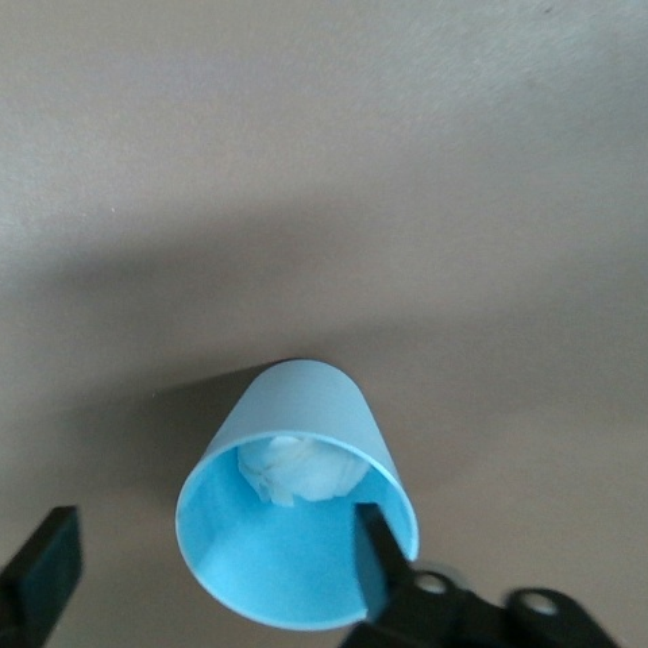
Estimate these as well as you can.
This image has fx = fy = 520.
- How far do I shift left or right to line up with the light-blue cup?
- right 2.0 cm
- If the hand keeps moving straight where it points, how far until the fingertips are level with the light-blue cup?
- 2.0 cm
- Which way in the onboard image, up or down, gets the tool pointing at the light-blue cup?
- down
